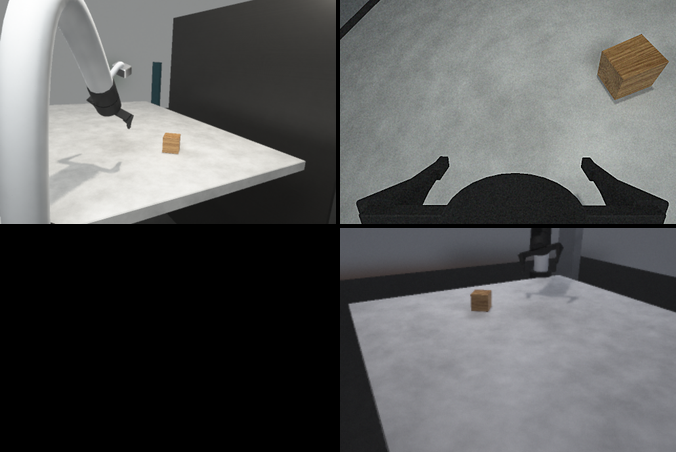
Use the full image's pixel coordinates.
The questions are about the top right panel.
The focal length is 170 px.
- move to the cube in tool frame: right by 0.130 m, up by 0.068 m, forward by 0.086 m
